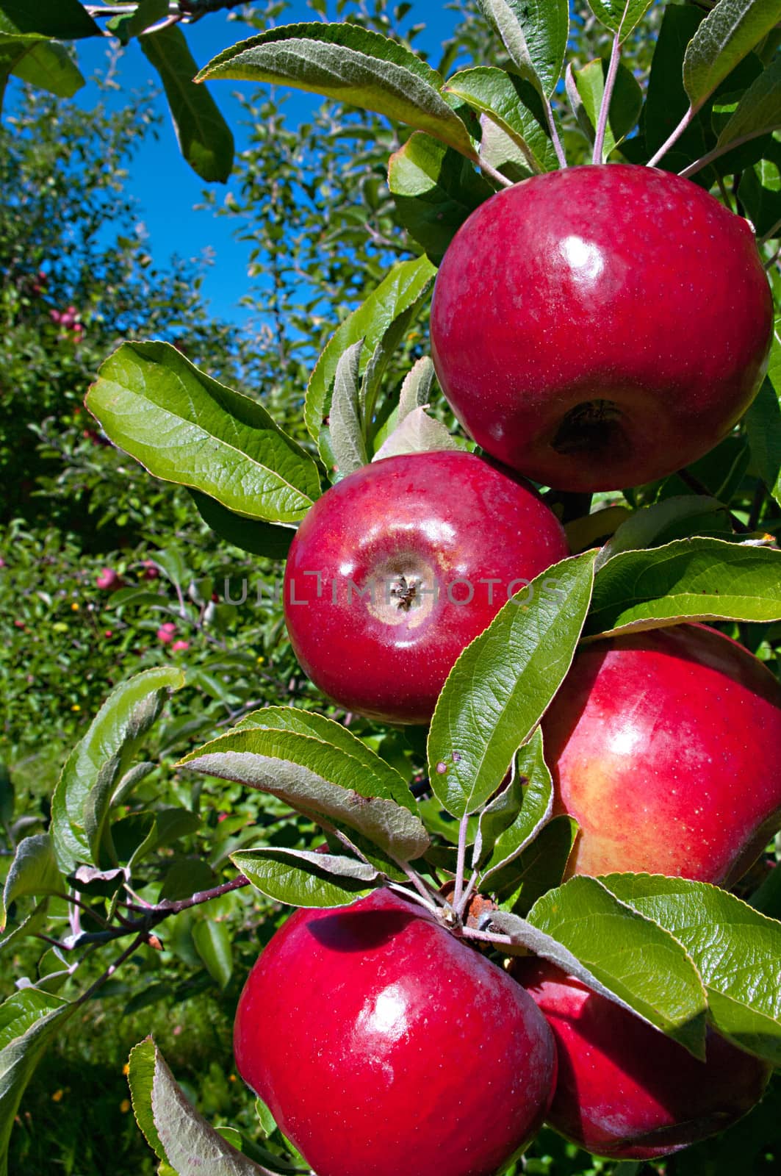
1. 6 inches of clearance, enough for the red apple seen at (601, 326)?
yes
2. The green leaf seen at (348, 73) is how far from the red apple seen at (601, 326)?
3.4 inches
